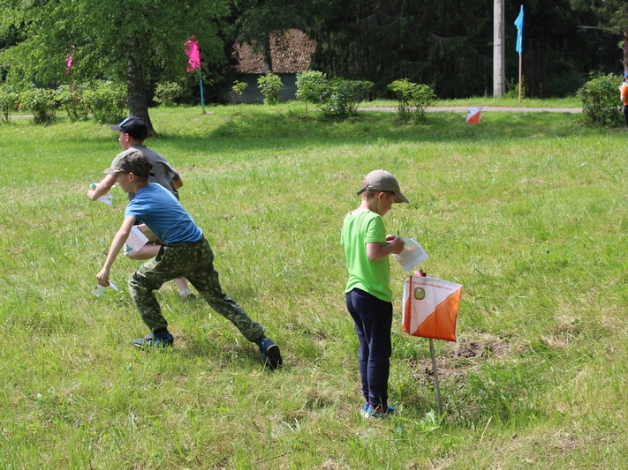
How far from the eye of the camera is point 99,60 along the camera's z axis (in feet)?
79.3

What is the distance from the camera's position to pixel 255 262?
8.40 m

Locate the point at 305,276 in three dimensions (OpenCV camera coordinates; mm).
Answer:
(-94, 442, 7796)

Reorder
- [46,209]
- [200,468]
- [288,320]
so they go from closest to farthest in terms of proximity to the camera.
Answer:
1. [200,468]
2. [288,320]
3. [46,209]

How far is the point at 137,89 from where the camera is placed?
80.8 ft

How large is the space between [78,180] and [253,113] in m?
12.1

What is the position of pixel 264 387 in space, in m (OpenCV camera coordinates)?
(-0.36, 1.10, 5.27)

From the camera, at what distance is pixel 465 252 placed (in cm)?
835

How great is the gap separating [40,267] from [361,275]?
5.32 meters

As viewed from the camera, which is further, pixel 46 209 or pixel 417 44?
pixel 417 44

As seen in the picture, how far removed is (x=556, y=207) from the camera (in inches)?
388

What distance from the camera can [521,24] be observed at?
26.7 metres

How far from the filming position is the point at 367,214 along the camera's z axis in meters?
4.50

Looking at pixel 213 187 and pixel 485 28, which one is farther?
pixel 485 28

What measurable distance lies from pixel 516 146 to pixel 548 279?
8.57 m

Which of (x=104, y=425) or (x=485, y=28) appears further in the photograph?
(x=485, y=28)

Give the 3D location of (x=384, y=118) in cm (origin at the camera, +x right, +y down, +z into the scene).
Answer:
(232, -383, 2404)

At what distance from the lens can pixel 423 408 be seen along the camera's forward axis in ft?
16.3

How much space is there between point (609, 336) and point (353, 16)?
121 ft

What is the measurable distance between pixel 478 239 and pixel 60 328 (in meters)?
4.88

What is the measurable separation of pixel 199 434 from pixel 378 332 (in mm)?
1263

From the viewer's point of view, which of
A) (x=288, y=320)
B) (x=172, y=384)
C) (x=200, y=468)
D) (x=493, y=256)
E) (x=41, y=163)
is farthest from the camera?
(x=41, y=163)

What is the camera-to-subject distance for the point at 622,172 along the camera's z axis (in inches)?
462
